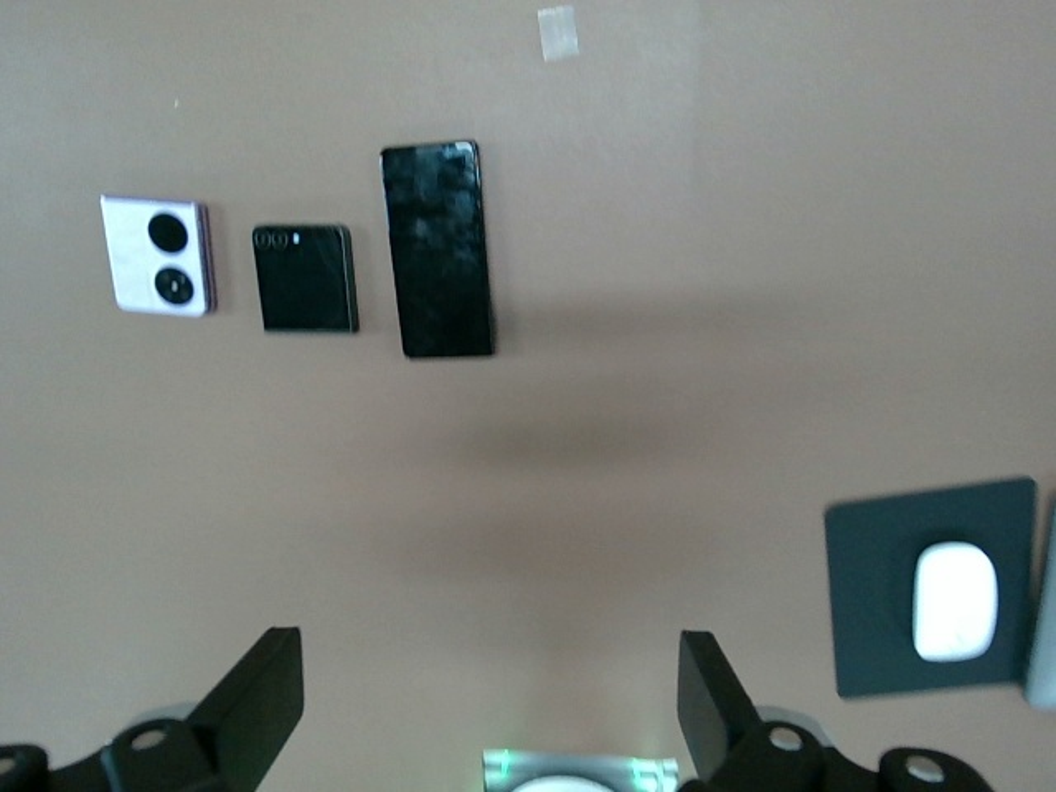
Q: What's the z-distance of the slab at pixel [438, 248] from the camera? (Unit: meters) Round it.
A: 0.47 meters
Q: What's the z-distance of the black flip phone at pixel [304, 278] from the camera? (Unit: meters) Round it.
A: 0.48 meters
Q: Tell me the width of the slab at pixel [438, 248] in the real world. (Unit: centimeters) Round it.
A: 7 centimeters
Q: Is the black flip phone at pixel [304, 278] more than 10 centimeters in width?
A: nope
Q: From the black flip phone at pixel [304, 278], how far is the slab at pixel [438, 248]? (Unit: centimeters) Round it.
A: 11 centimeters
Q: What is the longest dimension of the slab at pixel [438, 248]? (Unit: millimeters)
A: 154 millimeters
